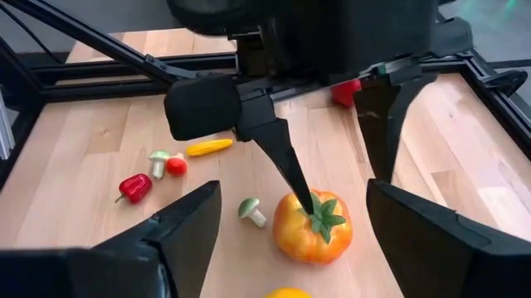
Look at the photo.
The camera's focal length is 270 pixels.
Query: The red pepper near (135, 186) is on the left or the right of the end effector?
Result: Left
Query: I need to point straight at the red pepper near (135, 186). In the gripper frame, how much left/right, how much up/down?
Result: Left by 0.165 m and down by 0.098 m
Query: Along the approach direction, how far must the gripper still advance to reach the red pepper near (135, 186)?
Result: 0.188 m
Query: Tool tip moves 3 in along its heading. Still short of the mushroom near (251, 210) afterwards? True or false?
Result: True
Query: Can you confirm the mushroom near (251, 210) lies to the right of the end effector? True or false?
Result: False
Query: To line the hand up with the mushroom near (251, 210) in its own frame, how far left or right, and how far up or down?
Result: Left by 0.026 m and down by 0.118 m
